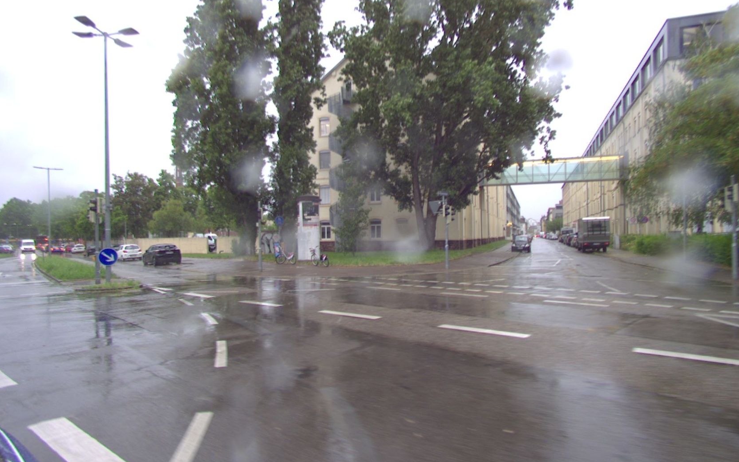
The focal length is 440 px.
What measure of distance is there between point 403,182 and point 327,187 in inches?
549

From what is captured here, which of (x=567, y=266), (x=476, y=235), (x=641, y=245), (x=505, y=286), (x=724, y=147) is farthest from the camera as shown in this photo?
(x=476, y=235)

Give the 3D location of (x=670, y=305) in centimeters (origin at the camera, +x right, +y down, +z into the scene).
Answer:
(657, 157, 966)

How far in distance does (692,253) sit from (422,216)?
18.2 meters

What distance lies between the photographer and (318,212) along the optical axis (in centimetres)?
2760

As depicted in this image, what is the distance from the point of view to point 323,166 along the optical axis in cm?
5393

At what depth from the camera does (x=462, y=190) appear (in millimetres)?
33863

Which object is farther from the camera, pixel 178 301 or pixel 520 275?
pixel 520 275

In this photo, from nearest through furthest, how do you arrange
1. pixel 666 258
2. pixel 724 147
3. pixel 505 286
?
pixel 505 286
pixel 724 147
pixel 666 258

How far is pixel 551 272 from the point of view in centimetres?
1914

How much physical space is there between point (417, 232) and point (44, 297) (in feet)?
113

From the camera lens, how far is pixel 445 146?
112 feet

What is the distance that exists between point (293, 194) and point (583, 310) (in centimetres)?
2435

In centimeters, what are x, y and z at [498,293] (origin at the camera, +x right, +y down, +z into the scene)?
(361, 171, 1245)

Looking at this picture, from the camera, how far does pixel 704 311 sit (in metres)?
8.82

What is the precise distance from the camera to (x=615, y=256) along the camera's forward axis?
3498 centimetres

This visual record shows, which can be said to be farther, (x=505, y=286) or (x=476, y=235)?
(x=476, y=235)

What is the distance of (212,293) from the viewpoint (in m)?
13.9

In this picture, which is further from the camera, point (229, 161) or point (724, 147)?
point (229, 161)

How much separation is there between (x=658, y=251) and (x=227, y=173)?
3054cm

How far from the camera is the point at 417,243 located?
1761 inches

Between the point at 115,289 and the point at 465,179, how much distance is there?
24904 millimetres

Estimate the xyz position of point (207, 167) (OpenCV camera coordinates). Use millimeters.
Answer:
(-11059, -4196, 30247)
